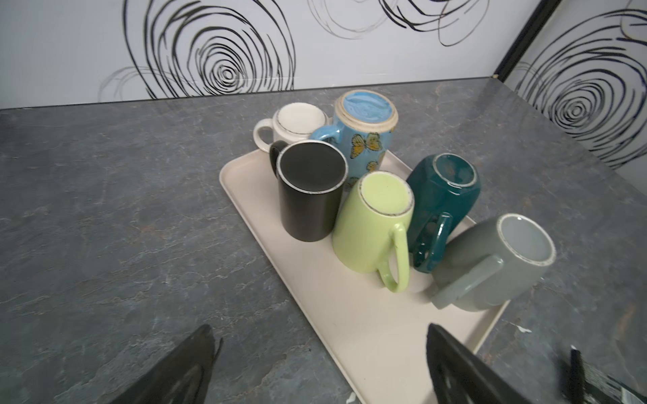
**Question:** Which sideways direction, as seen in the image, moves the gripper toward the light green mug located at (376, 212)? Answer in JSON.
**Answer:** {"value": "right"}

**Question:** In the image, to move the teal mug located at (443, 180) to the beige tray located at (369, 323), is the direction down or up? Answer in JSON.
**Answer:** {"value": "down"}

**Question:** The beige tray located at (369, 323) doesn't move. Which direction in the frame, up or down, does the black mug located at (308, 163) have to travel to reach it? Answer in JSON.
**Answer:** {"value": "down"}

**Question:** If the teal mug located at (443, 180) stays put, which way does the black mug located at (308, 163) go to reach it, right or left? Answer in JSON.
**Answer:** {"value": "right"}

